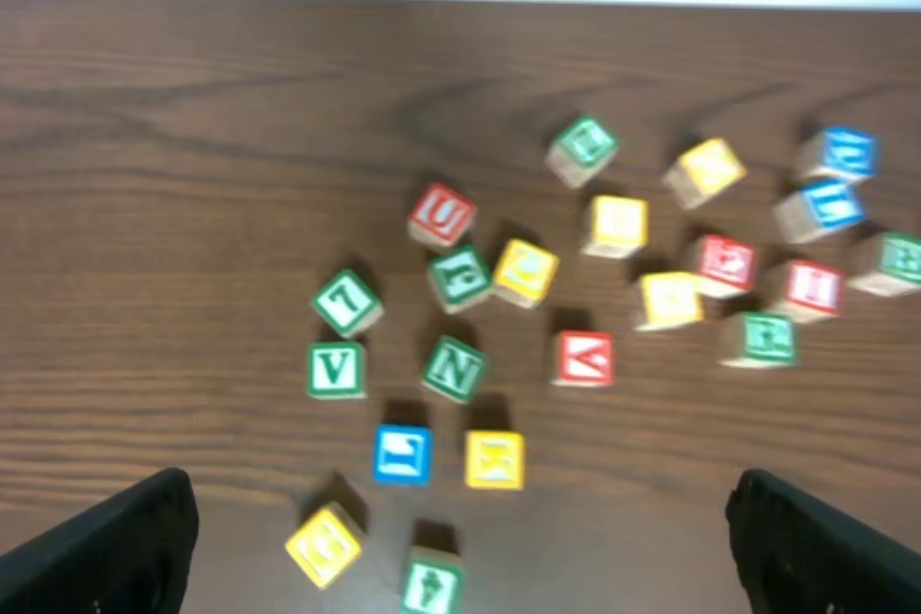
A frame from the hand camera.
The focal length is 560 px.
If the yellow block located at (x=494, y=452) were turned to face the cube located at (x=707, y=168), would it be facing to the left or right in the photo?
right

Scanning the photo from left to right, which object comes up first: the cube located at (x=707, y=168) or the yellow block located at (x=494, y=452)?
the yellow block

